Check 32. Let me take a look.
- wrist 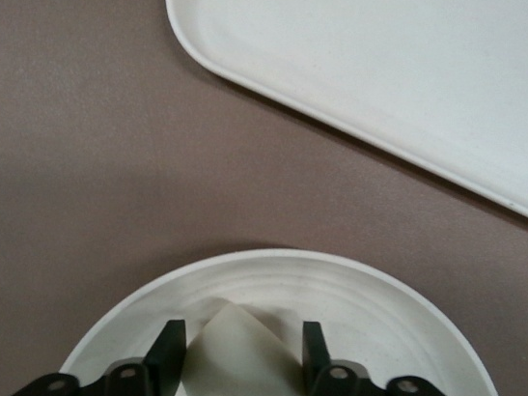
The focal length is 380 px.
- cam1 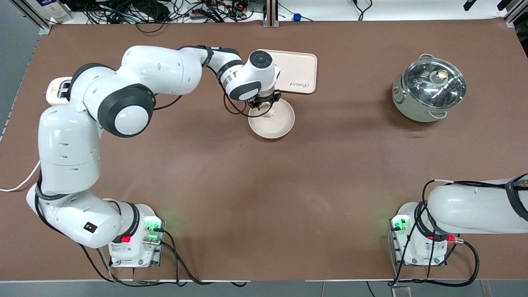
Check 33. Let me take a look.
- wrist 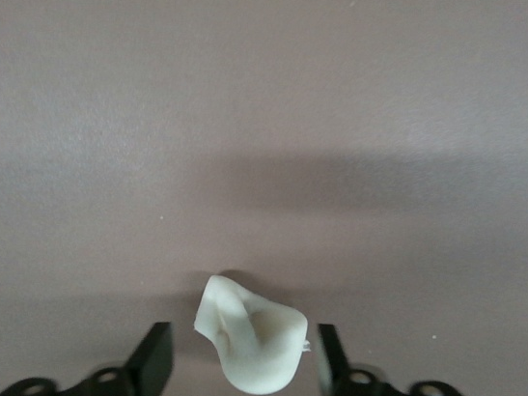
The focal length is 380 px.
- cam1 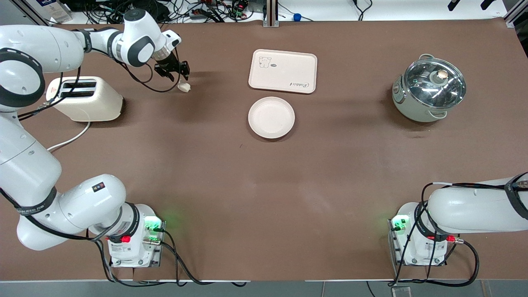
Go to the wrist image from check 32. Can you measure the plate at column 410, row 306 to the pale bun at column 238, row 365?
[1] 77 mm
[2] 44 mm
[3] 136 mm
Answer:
[1]
